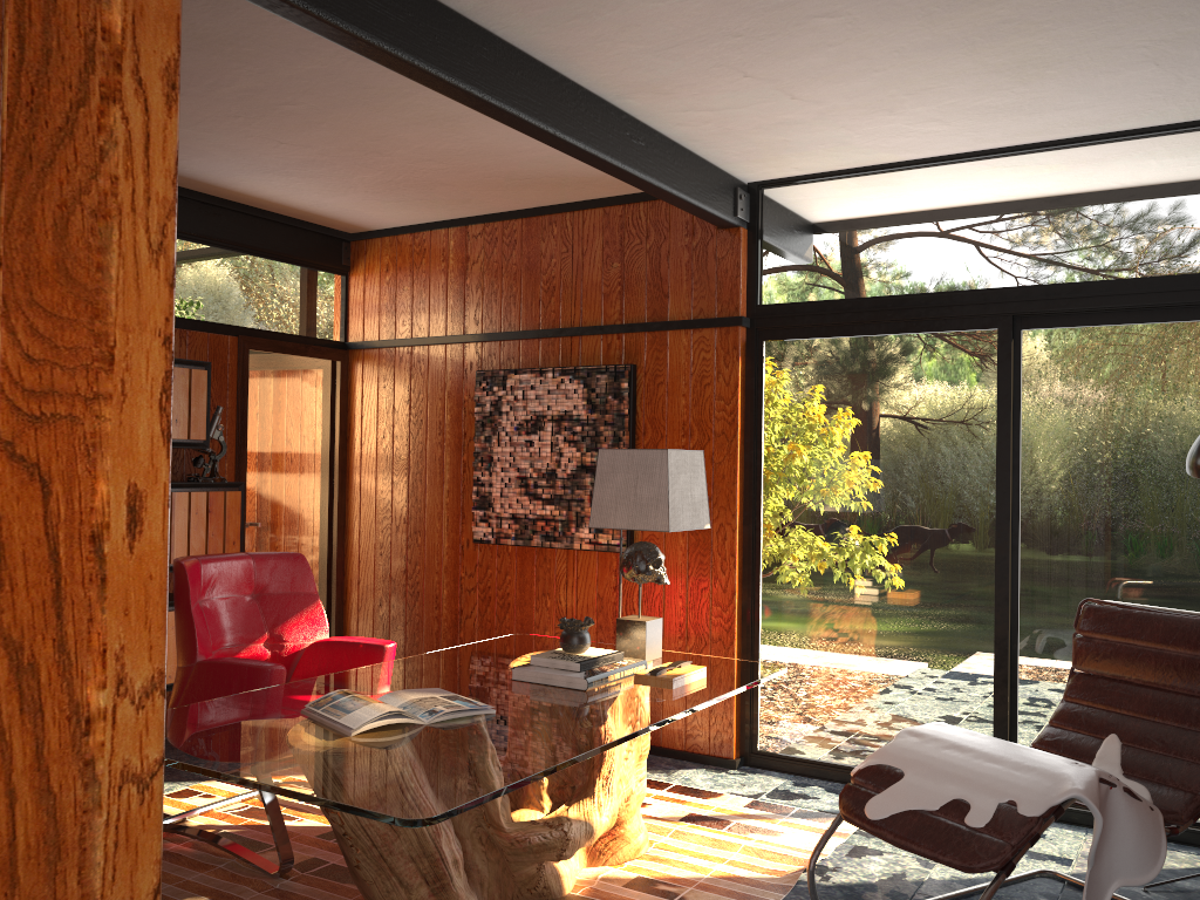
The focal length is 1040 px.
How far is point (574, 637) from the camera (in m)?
3.290
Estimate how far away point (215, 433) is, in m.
4.708
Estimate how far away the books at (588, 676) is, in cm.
331.7
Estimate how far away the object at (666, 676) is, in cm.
327.0
